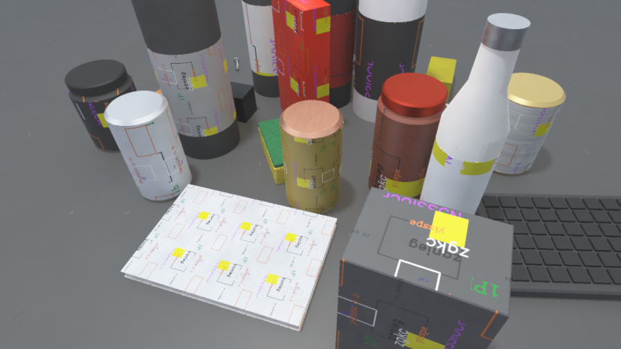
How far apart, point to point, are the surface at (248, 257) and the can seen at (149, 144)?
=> ~6.4 inches
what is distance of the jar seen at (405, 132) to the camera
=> ~15.0 inches
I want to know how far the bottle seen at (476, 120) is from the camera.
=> ~12.7 inches
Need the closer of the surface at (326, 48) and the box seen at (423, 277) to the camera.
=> The box seen at (423, 277)
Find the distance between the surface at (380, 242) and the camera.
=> ~9.1 inches
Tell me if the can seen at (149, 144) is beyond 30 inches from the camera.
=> Nope
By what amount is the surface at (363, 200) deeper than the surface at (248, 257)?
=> ~2.8 inches
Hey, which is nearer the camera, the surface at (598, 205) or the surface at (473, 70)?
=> The surface at (473, 70)
